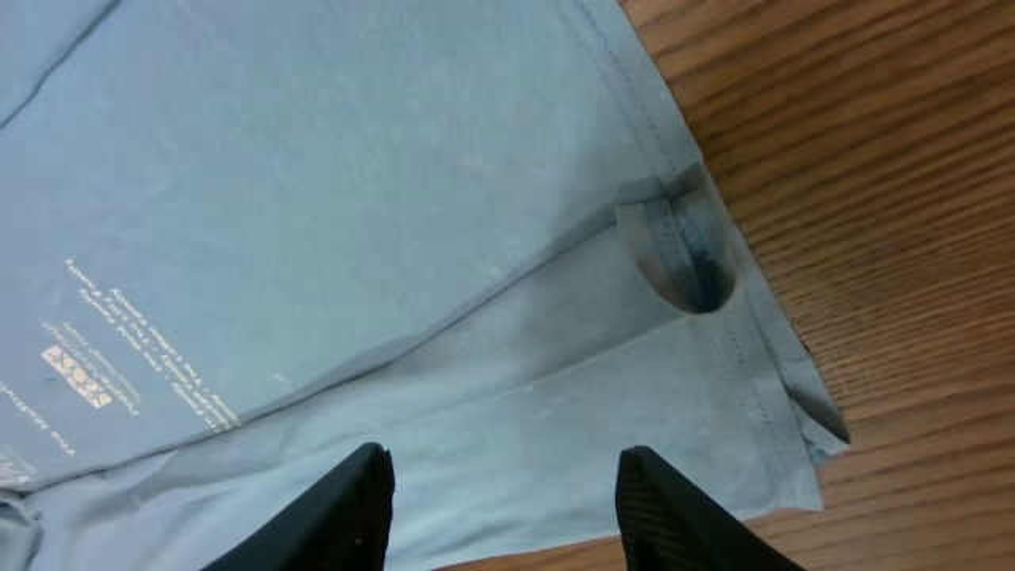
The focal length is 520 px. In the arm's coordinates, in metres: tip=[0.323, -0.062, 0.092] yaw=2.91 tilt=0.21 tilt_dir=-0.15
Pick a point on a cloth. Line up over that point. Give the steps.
Cloth: pixel (354, 192)
Where the gripper would land: (563, 263)
Offset right in the image: about -0.079 m
Offset up in the image: about 0.020 m
Image right, in the arm's axes = (cos(yaw), sin(yaw)) = (cos(2.91), sin(2.91)) = (-0.973, 0.230)
Image up, in the arm's axes = (-sin(yaw), cos(yaw)) = (-0.230, -0.973)
Move = offset right * image right + offset up * image up = -0.079 * (-0.973, 0.230) + 0.020 * (-0.230, -0.973) = (0.072, -0.038) m
New position = tip + move = (0.323, -0.062) + (0.072, -0.038) = (0.395, -0.100) m
Length of the move = sqrt(0.072^2 + (-0.038)^2) = 0.081 m
Already lined up (within 0.02 m)? 0.081 >= 0.02, so no
